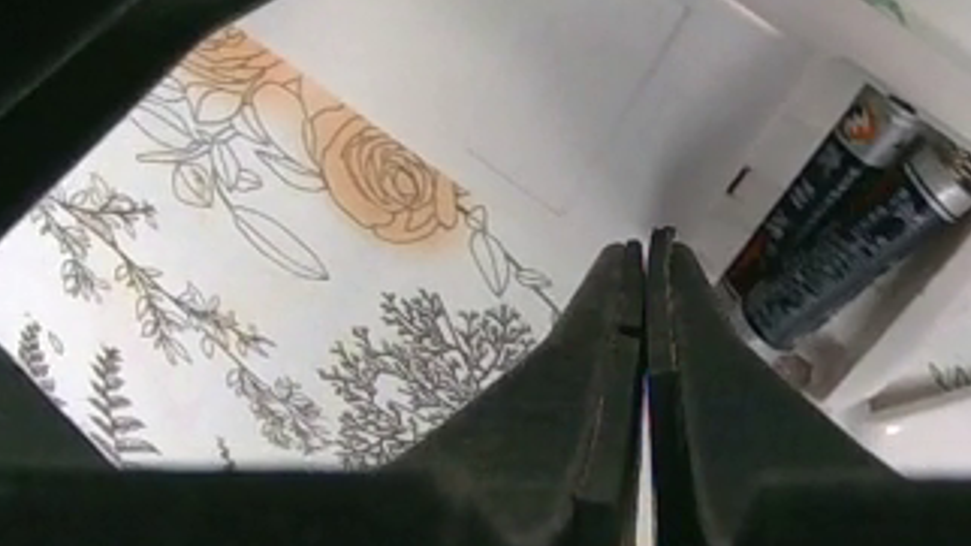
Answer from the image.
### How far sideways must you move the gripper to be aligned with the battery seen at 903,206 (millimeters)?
32 millimeters right

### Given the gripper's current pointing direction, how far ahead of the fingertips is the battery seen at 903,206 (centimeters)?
Around 0.6 centimeters

